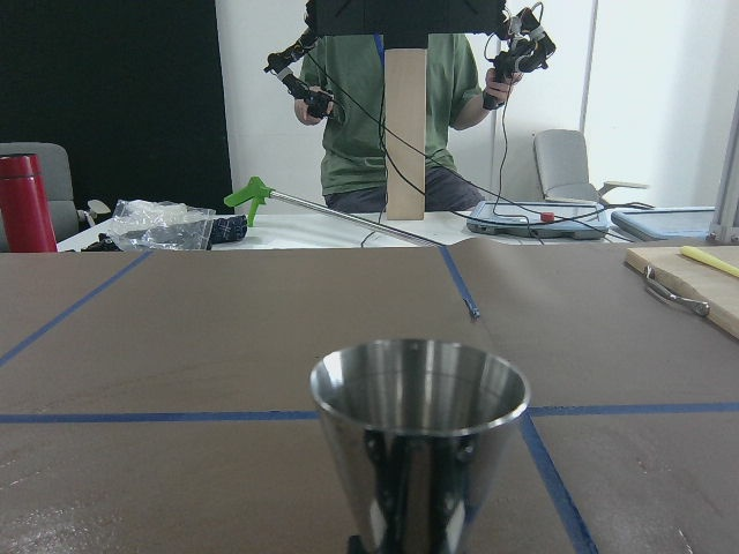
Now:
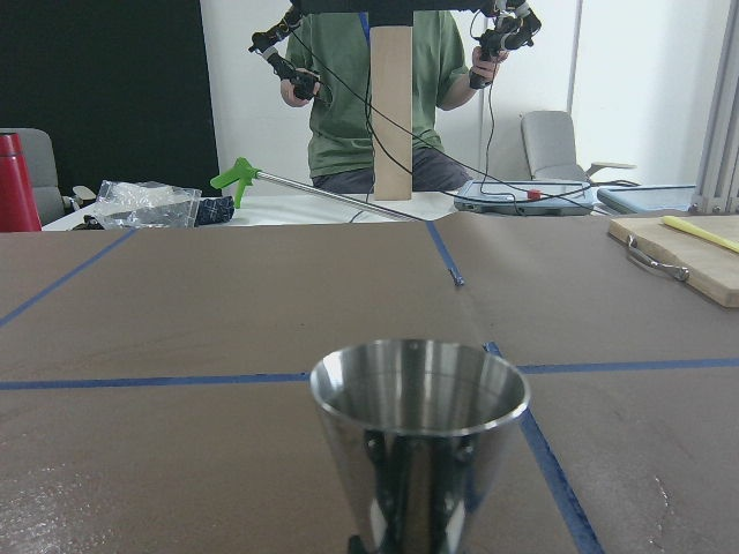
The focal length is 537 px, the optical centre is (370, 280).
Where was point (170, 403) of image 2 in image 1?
[184, 441]
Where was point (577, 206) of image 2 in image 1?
[592, 229]
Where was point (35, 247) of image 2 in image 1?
[50, 269]
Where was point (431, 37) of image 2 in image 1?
[445, 58]
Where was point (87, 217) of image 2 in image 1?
[102, 235]
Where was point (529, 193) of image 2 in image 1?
[542, 215]
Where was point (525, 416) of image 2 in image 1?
[545, 462]
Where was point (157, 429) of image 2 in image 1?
[171, 470]
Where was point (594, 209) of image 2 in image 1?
[608, 232]
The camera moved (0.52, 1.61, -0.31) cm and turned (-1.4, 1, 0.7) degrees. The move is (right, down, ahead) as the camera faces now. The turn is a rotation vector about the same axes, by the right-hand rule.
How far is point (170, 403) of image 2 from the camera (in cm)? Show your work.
Same point in image 1: (184, 441)
Lens distortion: small
With the camera's turn undone = (184, 441) rotated by (1.4, -1, -0.7) degrees = (177, 430)
Disparity in y = 430 - 403 = 27 px
Pixels from centre = 430 - 280 = 150 px
Depth = (focal length * move down - pixels from centre * move ahead) / disparity = (537 * 1.61 - 150 * (-0.31)) / 27 = (864.57 - (-46.5)) / 27 = 911.07 / 27 = 33.7 cm
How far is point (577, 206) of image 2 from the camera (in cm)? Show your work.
Same point in image 1: (592, 229)
Lens distortion: small
With the camera's turn undone = (592, 229) rotated by (1.4, -1, -0.7) degrees = (581, 213)
Disparity in y = 213 - 206 = 7 px, too small to triangulate
Depth: about 112.4 cm
